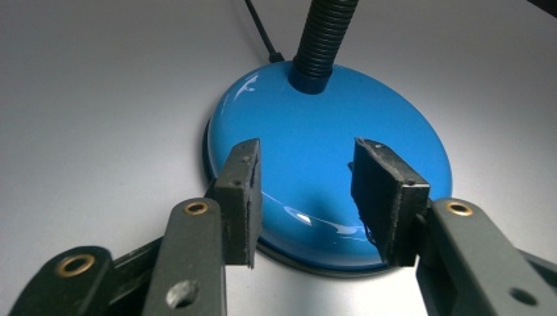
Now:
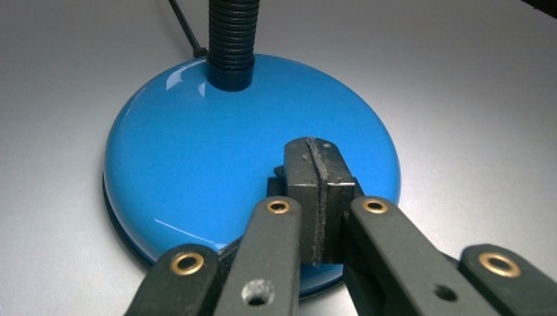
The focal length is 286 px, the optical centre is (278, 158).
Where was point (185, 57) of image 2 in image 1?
[261, 60]
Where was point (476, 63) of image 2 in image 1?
[525, 89]
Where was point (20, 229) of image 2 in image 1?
[141, 186]
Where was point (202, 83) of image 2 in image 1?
[286, 85]
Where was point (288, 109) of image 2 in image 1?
[357, 115]
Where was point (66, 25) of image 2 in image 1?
[160, 23]
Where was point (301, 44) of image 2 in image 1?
[359, 56]
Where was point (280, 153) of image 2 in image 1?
[352, 150]
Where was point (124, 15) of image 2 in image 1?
[206, 17]
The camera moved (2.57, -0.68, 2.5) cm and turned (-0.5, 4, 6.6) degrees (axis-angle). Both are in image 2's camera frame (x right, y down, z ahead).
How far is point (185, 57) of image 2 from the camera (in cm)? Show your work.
Same point in image 1: (261, 60)
Lens distortion: small
With the camera's turn undone = (261, 60) rotated by (0.5, -4, -6.6) degrees = (229, 60)
Disparity in x = 229 - 185 = 44 px
Pixels from centre = 229 - 278 = -49 px
Depth = (focal length · move right - pixels from centre · move ahead) / disparity = (286 · 2.57 - (-49) · 2.5) / 44 = (735.02 - (-122.5)) / 44 = 857.52 / 44 = 19.5 cm
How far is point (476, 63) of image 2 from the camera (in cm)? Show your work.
Same point in image 1: (525, 89)
Lens distortion: small
With the camera's turn undone = (525, 89) rotated by (0.5, -4, -6.6) degrees = (484, 65)
Disparity in x = 484 - 476 = 8 px, too small to triangulate
Depth by eye ≈ 27.8 cm
